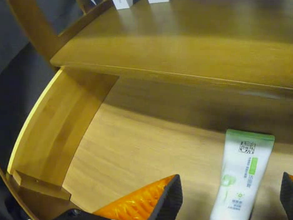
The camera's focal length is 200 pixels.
<question>What's the distance to the countertop @ (280, 46) from the camera position?</question>
<answer>Roughly 12.3 cm from the viewpoint.</answer>
<question>I wonder if point (100, 24) is further away from the camera than point (104, 54). (yes/no)</question>
<answer>yes</answer>
<question>Check if point (265, 85) is closer to camera than point (90, 121). (yes/no)</question>
<answer>yes</answer>
<question>is point (257, 213) nearer to camera compared to point (193, 131)
(yes/no)</question>
<answer>yes</answer>
<question>How far is point (231, 190) from where the picture was taken?</question>
<answer>I'd say 16.3 cm.</answer>
